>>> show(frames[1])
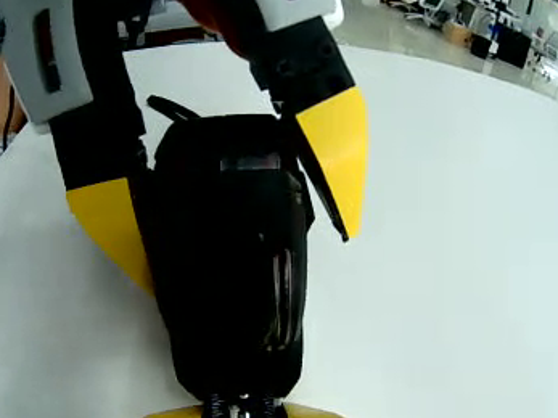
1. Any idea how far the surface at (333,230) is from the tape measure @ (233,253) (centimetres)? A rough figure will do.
The actual distance between the surface at (333,230) and the tape measure @ (233,253) is close to 11 centimetres.
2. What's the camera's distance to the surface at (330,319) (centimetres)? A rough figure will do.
The surface at (330,319) appears at a camera distance of 15 centimetres.
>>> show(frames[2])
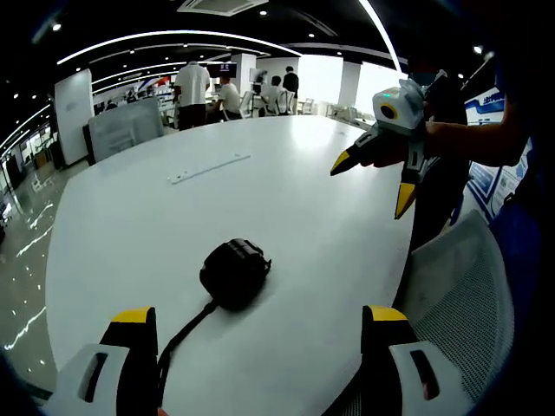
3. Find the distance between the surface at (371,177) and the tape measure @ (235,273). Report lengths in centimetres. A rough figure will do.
The Euclidean distance from the surface at (371,177) to the tape measure @ (235,273) measures 62 centimetres.
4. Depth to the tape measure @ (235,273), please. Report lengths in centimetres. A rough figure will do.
The z-distance from the camera to the tape measure @ (235,273) is 21 centimetres.
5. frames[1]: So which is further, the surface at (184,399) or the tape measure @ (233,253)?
When the surface at (184,399) and the tape measure @ (233,253) are compared by camera distance, the farther is the surface at (184,399).
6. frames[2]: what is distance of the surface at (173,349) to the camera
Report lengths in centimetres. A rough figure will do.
The camera is separated from the surface at (173,349) by 17 centimetres.
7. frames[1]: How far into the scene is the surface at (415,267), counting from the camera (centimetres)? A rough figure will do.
The z-distance from the camera to the surface at (415,267) is 17 centimetres.
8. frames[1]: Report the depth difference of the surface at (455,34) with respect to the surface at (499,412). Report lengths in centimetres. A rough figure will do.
Along the viewing axis, the surface at (455,34) lies beyond the surface at (499,412) by 346 centimetres.
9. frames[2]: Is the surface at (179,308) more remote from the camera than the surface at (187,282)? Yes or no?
No
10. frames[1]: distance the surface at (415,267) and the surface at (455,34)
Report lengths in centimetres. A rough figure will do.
The surface at (415,267) and the surface at (455,34) sit about 469 centimetres from each other.
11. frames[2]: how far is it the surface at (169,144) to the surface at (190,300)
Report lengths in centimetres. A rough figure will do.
The direct distance between the surface at (169,144) and the surface at (190,300) works out to 75 centimetres.
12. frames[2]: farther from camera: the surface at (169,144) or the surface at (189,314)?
Of the pair the surface at (169,144) and the surface at (189,314), the one farther out is the surface at (169,144).
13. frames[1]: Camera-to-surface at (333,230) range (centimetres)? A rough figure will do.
The surface at (333,230) sits 19 centimetres from the camera.
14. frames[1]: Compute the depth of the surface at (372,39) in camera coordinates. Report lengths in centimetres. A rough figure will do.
Along the camera's viewing axis, the surface at (372,39) is 321 centimetres out.
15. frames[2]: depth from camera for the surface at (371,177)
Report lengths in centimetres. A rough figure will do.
Relative to the camera, the surface at (371,177) sits at a depth of 60 centimetres.
